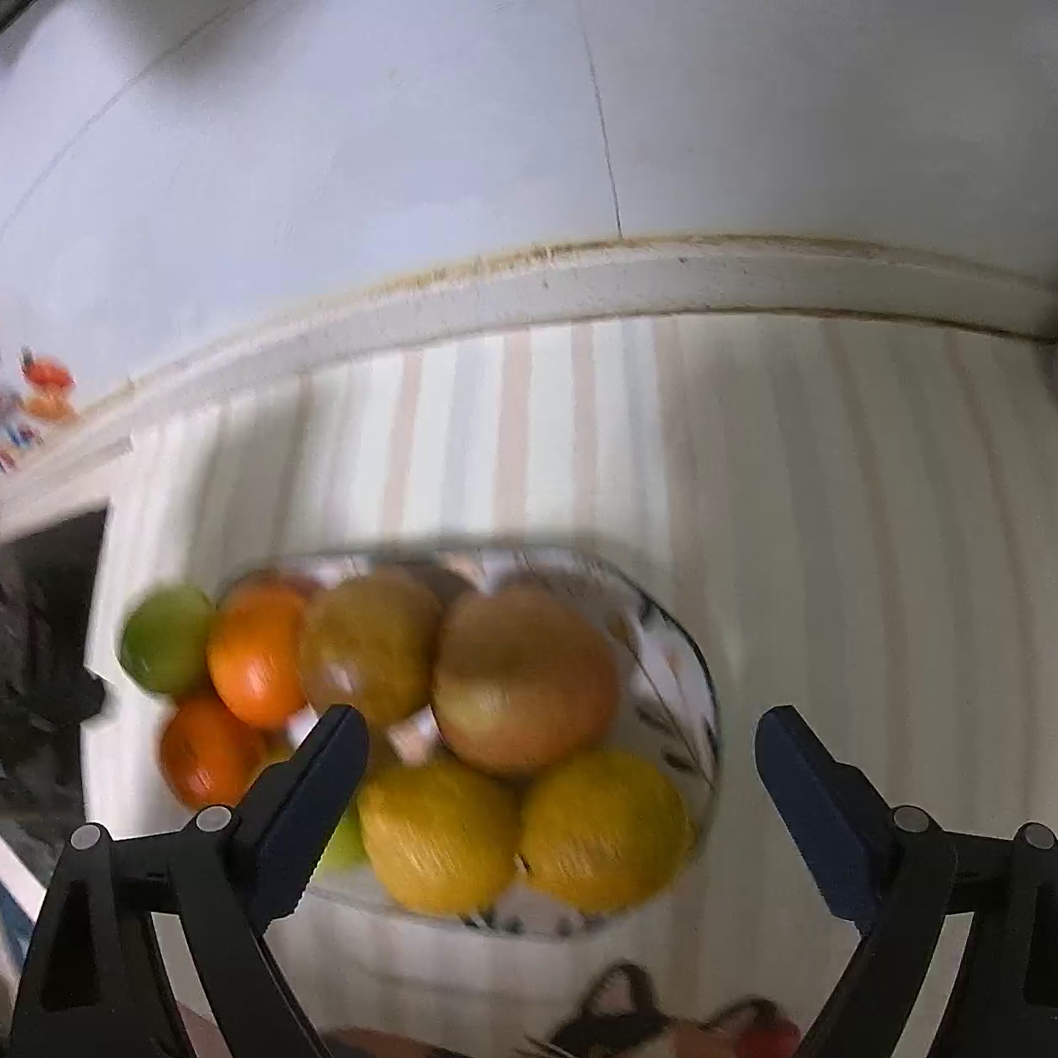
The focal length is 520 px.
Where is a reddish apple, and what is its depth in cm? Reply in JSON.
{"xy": [526, 678], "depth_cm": 15.7}
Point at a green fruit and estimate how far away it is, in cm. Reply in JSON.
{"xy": [167, 638], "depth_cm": 19.0}
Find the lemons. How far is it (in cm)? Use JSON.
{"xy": [508, 824], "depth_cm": 16.0}
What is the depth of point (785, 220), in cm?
19.6
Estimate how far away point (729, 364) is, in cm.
24.3
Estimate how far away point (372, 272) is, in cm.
23.6
